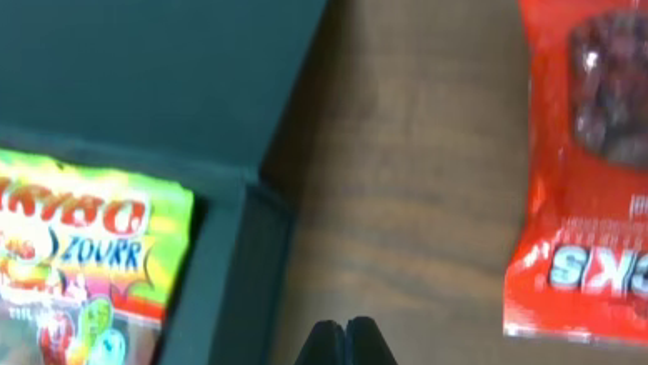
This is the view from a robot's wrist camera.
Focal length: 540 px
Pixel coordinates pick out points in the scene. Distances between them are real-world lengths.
- Report the point-to-point distance between the point at 269,200 and the point at 82,127. Round it. Don't use digits.
- Eight centimetres
- What distance separates the point at 269,200 from the camera? Round it. Don't use digits.
- Twenty-three centimetres
- nearer the camera? the point at 340,119 or the point at 610,257
- The point at 610,257
- From where the camera stands, is the point at 367,90 or the point at 300,52 closer?
- The point at 300,52
- Quick one: depth of the point at 82,127? Round it. Don't use digits.
- Twenty-one centimetres
- The point at 294,37: more than 10 centimetres from the lens or not? Write 1 for yes and 0 for no.
- 1
